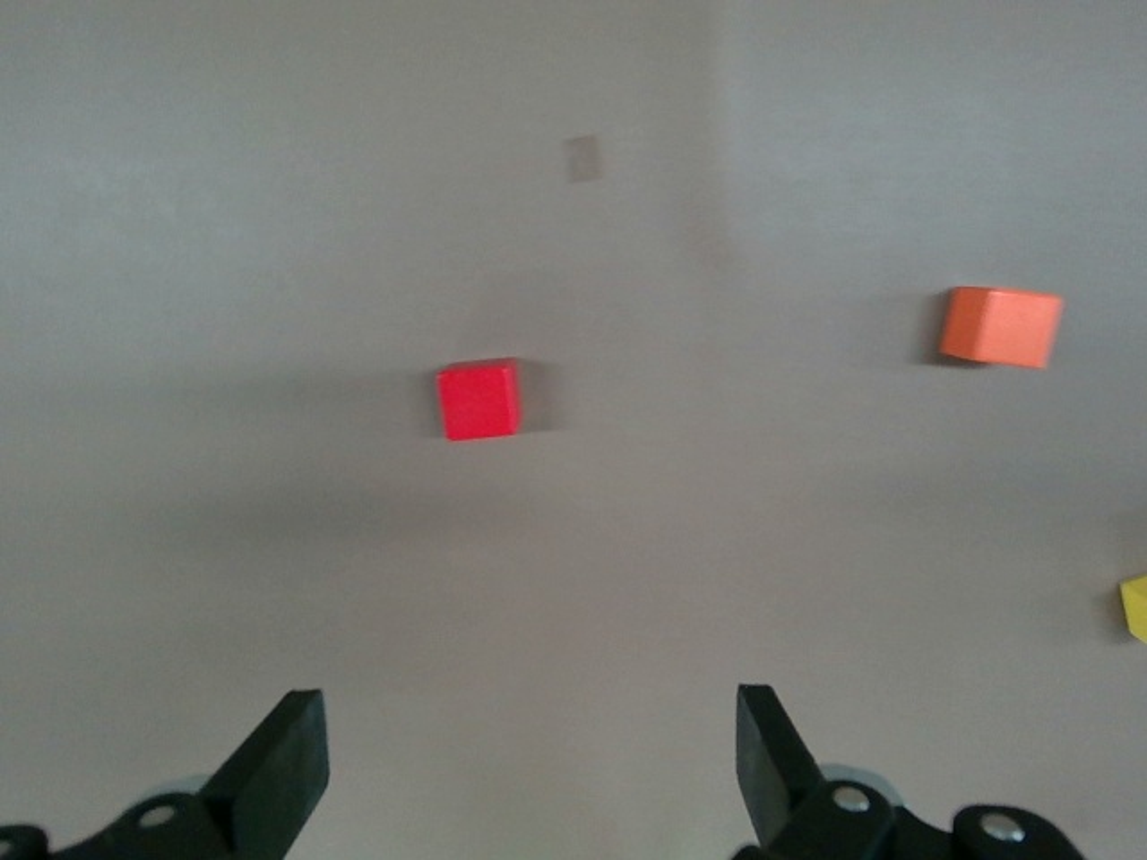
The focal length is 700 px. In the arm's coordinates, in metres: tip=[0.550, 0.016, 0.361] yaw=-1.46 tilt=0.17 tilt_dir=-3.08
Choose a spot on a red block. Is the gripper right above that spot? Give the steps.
Red block: pixel (475, 389)
Going straight down, the gripper lands at: (568, 393)
Offset right in the picture: about -0.062 m
Offset up in the picture: about 0.012 m
Picture right, in the arm's axes = (cos(yaw), sin(yaw)) = (cos(-1.46), sin(-1.46)) = (0.111, -0.994)
Picture up, in the arm's axes = (-sin(yaw), cos(yaw)) = (0.994, 0.111)
Move = offset right * picture right + offset up * picture up = -0.062 * (0.111, -0.994) + 0.012 * (0.994, 0.111) = (0.005, 0.063) m
New position = tip + move = (0.550, 0.016) + (0.005, 0.063) = (0.555, 0.079) m
Length of the move = sqrt(0.005^2 + 0.063^2) = 0.063 m
Lined up (within 0.02 m)? 0.063 >= 0.02, so no
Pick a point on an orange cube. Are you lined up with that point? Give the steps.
Orange cube: pixel (997, 323)
Going straight down, the gripper lands at: (568, 393)
Offset right in the picture: about 0.292 m
Offset up in the picture: about 0.051 m
Picture right, in the arm's axes = (cos(yaw), sin(yaw)) = (cos(-1.46), sin(-1.46)) = (0.111, -0.994)
Picture up, in the arm's axes = (-sin(yaw), cos(yaw)) = (0.994, 0.111)
Move = offset right * picture right + offset up * picture up = 0.292 * (0.111, -0.994) + 0.051 * (0.994, 0.111) = (0.083, -0.285) m
New position = tip + move = (0.550, 0.016) + (0.083, -0.285) = (0.633, -0.269) m
Length of the move = sqrt(0.083^2 + (-0.285)^2) = 0.297 m
Lined up (within 0.02 m)? 0.297 >= 0.02, so no
